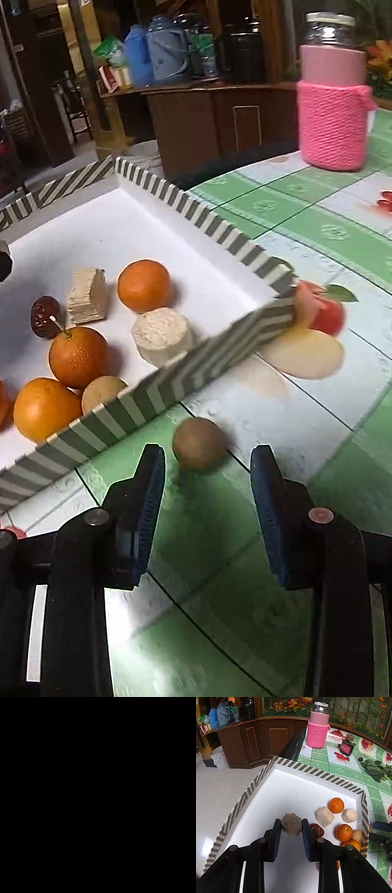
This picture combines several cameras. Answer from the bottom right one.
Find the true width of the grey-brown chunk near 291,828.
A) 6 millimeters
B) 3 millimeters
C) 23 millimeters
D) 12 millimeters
C) 23 millimeters
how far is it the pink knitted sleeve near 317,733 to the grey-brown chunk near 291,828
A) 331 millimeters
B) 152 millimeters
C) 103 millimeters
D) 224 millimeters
A) 331 millimeters
